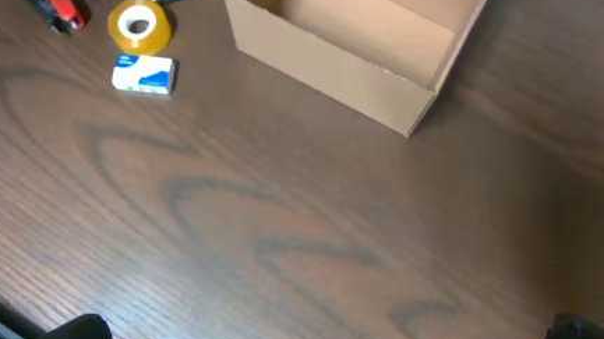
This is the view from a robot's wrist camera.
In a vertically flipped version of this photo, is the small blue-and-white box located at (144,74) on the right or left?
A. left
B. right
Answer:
A
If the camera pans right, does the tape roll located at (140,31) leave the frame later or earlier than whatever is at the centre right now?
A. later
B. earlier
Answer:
B
